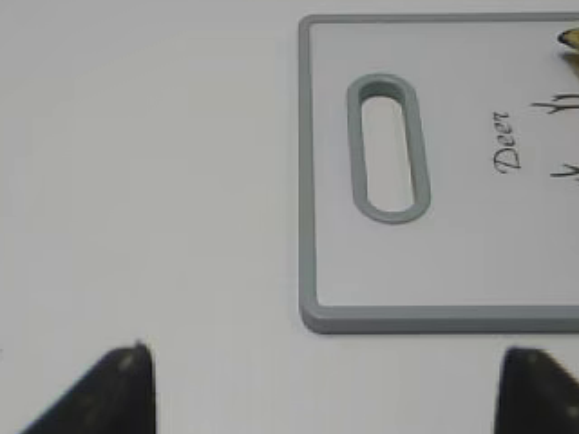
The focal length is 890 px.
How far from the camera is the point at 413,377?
388 millimetres

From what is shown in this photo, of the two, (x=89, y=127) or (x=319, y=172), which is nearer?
(x=319, y=172)

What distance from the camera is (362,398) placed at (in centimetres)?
38.1

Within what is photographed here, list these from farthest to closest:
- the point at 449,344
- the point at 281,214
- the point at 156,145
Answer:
1. the point at 156,145
2. the point at 281,214
3. the point at 449,344

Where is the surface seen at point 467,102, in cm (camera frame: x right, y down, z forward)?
(9.9, -6.4, 48.8)

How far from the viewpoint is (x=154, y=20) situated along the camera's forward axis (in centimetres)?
55.0

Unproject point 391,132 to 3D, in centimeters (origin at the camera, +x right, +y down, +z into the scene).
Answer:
(5.6, -4.6, 47.9)

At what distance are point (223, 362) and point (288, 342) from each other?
30 mm

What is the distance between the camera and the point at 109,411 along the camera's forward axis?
0.324ft

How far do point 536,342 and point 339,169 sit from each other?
13.2 centimetres

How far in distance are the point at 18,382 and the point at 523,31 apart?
343mm

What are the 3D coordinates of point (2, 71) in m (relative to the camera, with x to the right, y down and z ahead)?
(-0.168, -0.086, 0.523)

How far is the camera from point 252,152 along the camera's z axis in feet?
1.560

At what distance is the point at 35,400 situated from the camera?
0.385m

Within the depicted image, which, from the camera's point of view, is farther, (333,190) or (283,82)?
(283,82)

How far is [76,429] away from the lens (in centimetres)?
9.5

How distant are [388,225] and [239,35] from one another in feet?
0.576

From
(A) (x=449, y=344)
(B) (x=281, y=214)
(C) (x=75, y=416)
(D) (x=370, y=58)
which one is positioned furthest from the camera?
(D) (x=370, y=58)

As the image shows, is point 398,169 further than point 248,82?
No

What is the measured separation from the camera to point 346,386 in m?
0.385

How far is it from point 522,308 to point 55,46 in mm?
316

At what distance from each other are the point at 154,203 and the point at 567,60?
0.250 meters

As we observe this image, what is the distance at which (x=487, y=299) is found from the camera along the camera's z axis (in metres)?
0.405
